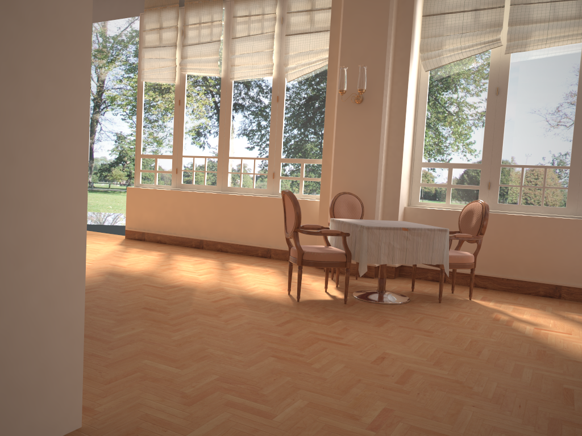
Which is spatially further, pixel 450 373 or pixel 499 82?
pixel 499 82

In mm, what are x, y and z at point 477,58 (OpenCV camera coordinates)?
(1999, -1779, 5396)

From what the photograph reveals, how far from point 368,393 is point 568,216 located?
145 inches

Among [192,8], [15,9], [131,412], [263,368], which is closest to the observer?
[15,9]

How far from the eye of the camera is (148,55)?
7.55 metres

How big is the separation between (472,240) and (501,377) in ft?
7.27

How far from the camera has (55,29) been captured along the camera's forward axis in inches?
66.5

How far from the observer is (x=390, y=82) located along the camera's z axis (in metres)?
5.45

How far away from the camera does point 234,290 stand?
4.49 meters

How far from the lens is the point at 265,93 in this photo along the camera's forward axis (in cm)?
668

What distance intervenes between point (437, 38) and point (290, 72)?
189 cm

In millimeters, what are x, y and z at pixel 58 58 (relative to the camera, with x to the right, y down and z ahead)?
(-787, -562, 1709)

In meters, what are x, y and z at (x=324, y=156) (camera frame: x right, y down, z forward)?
(0.40, -0.79, 5.91)

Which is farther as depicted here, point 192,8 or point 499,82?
point 192,8

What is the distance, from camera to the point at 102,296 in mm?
4009

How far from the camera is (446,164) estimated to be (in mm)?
5586

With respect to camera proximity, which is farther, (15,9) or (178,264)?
(178,264)

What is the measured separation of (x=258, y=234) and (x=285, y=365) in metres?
4.00

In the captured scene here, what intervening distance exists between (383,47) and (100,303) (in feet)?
12.5

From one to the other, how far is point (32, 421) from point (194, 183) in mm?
5747

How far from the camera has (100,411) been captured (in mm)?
2064

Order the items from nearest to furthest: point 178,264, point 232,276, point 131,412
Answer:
point 131,412 → point 232,276 → point 178,264

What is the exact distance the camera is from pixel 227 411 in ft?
6.97
